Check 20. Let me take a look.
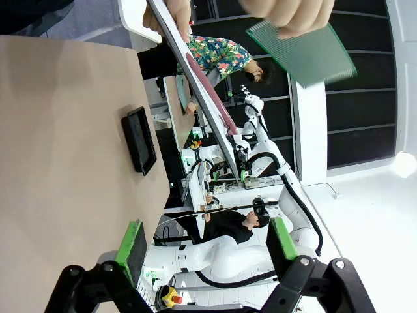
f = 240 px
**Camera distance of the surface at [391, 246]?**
Close to 2.66 m.

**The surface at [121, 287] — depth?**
The depth is 0.09 m.

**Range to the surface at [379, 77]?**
4.01 m, roughly.

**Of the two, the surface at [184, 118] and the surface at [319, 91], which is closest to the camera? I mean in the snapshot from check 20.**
Should be the surface at [184, 118].

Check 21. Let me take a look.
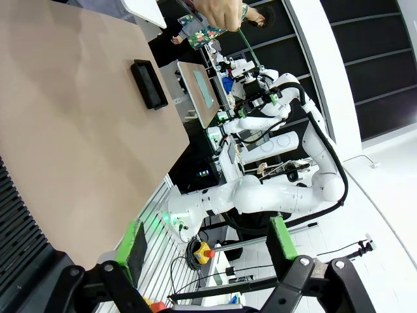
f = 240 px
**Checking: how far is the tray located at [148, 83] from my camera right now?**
0.82 m from the camera.

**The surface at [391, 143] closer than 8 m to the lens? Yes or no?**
Yes.

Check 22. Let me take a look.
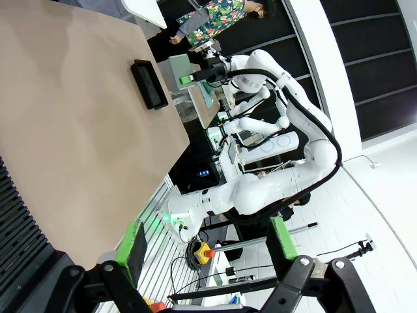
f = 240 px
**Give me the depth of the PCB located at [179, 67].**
0.76 m or so.

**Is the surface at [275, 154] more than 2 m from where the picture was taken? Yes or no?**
Yes.

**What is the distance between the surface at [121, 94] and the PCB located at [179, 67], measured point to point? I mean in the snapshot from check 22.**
Somewhere around 0.24 m.

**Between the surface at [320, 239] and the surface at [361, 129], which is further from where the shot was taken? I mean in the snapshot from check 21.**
Farther: the surface at [361, 129]

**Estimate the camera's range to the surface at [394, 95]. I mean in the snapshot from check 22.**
It's about 3.95 m away.

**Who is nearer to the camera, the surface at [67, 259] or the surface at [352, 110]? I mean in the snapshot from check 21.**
That would be the surface at [67, 259].

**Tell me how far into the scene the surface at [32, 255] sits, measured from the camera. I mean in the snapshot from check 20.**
It's roughly 0.25 m from the lens.

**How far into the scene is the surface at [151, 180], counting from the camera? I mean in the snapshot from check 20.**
About 0.79 m from the camera.

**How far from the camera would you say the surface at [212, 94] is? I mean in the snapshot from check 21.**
The depth is 2.74 m.

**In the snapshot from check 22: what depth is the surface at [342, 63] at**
It's about 3.88 m away.

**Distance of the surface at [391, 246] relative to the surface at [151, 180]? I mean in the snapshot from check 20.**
approx 3.75 m

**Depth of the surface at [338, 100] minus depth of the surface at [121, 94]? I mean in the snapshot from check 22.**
Something like 3.54 m.

